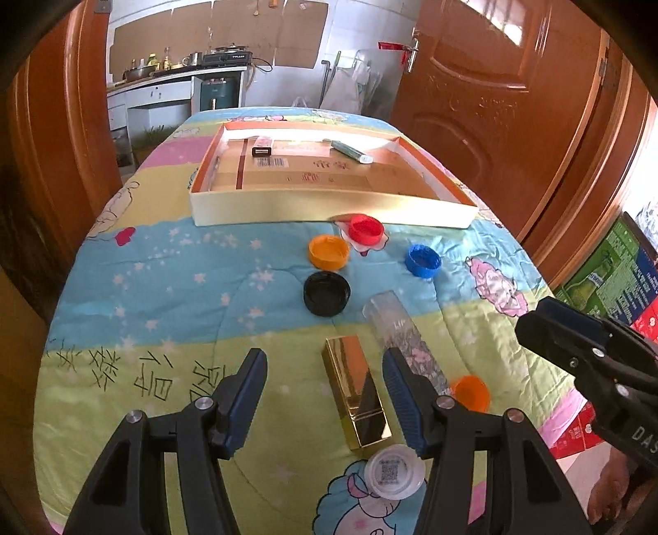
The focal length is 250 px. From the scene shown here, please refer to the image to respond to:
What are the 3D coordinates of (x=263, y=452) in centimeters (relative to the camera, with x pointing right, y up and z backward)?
(-3.1, -8.1, -10.3)

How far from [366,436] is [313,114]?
0.643 m

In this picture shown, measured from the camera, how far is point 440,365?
151 millimetres

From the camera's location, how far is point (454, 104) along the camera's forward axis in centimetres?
59.4

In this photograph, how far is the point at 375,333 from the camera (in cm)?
15.7

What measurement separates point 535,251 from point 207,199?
0.708 m

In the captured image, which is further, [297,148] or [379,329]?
[297,148]

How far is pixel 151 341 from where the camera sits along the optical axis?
0.406 ft

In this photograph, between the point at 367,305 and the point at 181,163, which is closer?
the point at 367,305

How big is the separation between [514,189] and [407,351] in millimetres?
638

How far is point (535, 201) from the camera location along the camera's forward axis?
43.4 centimetres

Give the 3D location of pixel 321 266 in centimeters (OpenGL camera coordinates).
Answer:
(-0.4, 1.6, -18.2)

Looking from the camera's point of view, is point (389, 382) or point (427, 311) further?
point (427, 311)

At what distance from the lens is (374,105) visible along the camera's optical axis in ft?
4.469

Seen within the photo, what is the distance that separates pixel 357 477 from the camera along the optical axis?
102 millimetres

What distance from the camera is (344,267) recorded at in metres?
0.191

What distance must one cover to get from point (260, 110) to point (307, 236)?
1.720 ft

